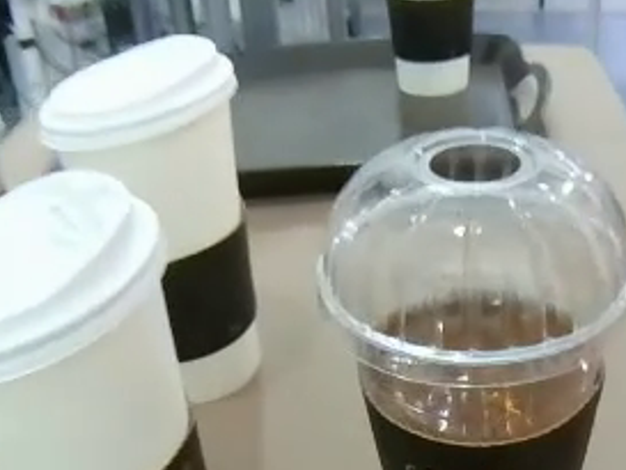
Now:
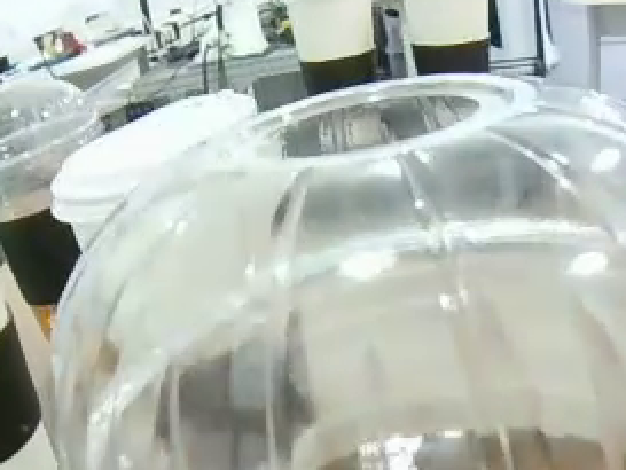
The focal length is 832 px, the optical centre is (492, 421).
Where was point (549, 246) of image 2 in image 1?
moved
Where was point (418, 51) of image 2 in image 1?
[396, 1]
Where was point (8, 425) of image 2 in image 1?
out of view
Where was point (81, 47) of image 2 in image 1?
out of view
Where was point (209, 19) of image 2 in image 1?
out of view
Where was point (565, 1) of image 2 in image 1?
out of view
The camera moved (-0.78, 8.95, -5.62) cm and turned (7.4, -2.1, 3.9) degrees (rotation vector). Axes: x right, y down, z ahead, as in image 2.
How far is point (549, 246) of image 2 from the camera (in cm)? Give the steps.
In image 1: it moved, so can't triangulate
Depth by eye: about 8.3 cm
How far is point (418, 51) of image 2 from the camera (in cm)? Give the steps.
In image 1: (396, 1)
Lens distortion: too large to triangulate
Depth by eye: about 73.7 cm
